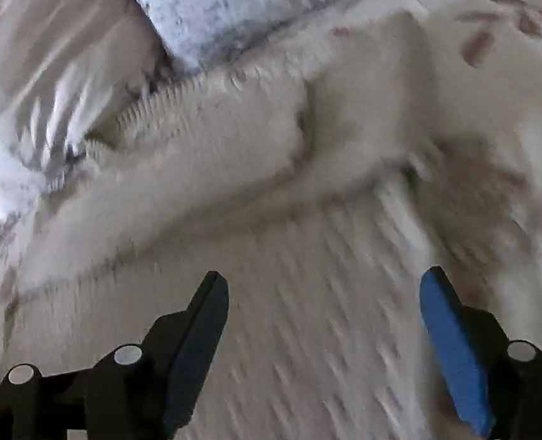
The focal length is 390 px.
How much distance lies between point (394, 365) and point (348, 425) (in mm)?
30

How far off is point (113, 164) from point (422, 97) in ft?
1.091

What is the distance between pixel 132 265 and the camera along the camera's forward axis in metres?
0.279

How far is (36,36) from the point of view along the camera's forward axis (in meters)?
0.361

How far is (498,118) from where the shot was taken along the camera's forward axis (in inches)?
6.51

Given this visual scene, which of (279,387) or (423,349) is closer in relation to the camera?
(423,349)

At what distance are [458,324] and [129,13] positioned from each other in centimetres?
44.1

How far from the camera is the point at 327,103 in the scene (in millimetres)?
249

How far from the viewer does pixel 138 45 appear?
1.278 ft

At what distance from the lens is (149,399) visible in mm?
72

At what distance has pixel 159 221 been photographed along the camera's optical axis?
0.935 feet

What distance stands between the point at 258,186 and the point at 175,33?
0.228 m

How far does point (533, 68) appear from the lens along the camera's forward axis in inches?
6.50

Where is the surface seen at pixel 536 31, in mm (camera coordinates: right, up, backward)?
(159, 112, -175)

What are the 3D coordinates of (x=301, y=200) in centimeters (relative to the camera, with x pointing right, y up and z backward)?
(1.7, 1.1, -21.4)

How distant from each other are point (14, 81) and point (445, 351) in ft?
1.681

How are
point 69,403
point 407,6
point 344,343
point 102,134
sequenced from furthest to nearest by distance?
point 102,134, point 407,6, point 344,343, point 69,403

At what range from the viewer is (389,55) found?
0.791 ft

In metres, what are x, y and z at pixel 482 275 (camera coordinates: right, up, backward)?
(0.081, -0.023, -0.135)

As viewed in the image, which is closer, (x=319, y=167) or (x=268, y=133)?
(x=319, y=167)

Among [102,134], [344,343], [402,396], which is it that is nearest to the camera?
[402,396]

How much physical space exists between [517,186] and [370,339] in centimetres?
9.1

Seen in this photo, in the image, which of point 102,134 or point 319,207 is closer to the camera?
point 319,207
